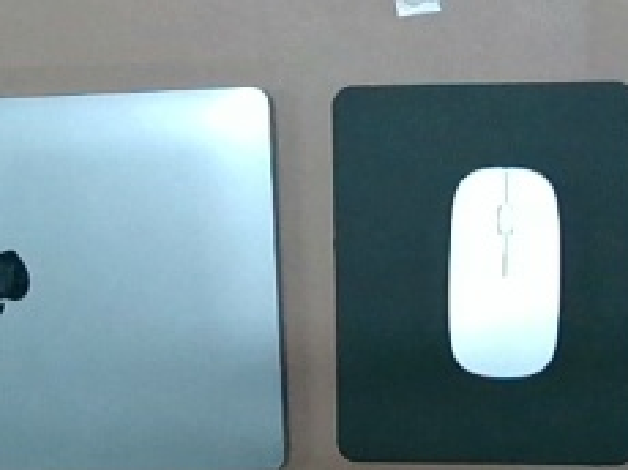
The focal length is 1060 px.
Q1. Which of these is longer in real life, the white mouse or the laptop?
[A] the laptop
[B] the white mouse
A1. [A]

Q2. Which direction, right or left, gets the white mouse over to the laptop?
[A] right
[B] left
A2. [B]

